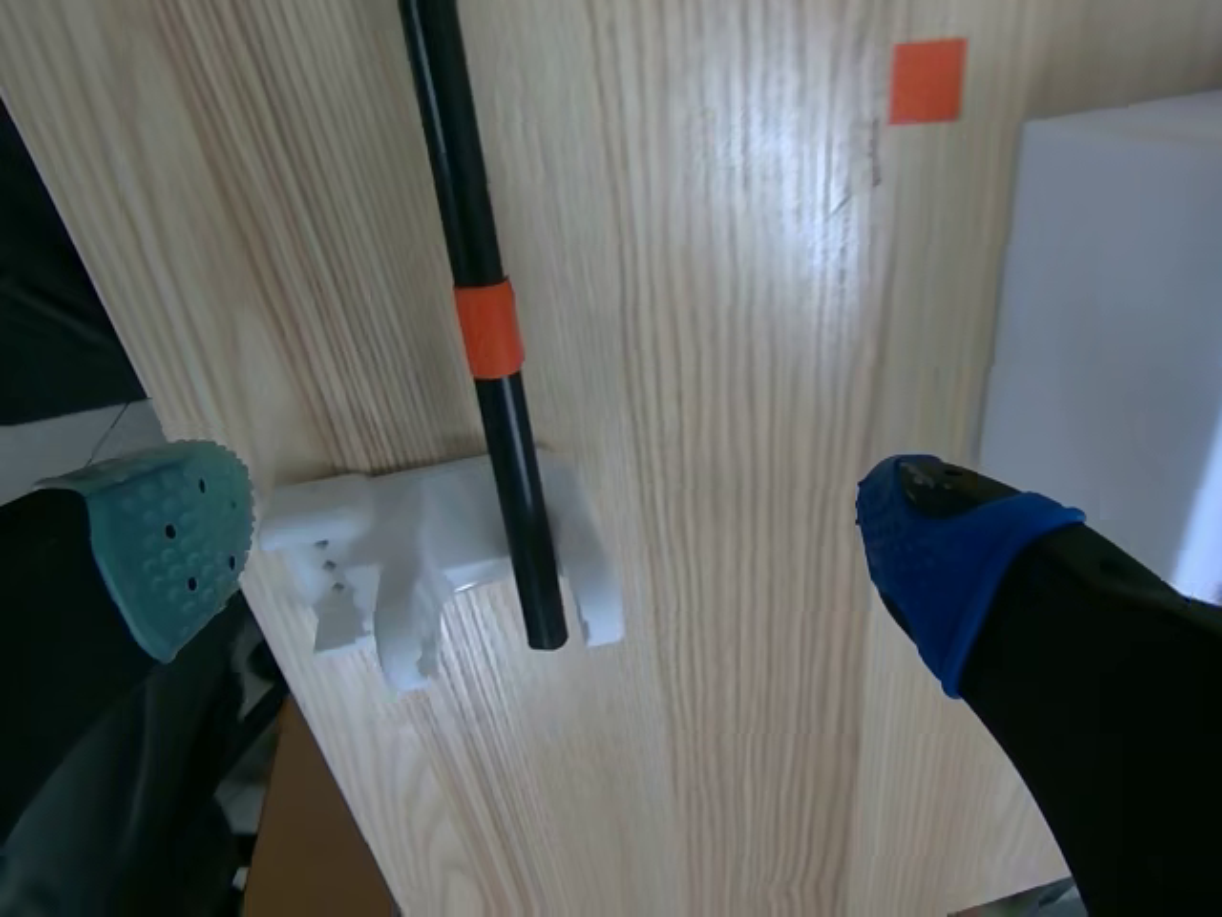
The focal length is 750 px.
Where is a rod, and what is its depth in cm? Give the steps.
Position in the image: (510, 419)
Endpoints: (462, 327), (515, 317)
Size in pixels = √((515 - 462)² + (327 - 317)²) = 54 px
True size ≈ 1.2 cm
Distance from the camera = focal length × true size / size in pixels = 750 × 1.2 / 54 = 16.7 cm
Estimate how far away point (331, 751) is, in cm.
26.0
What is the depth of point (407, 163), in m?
0.172
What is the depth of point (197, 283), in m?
0.176
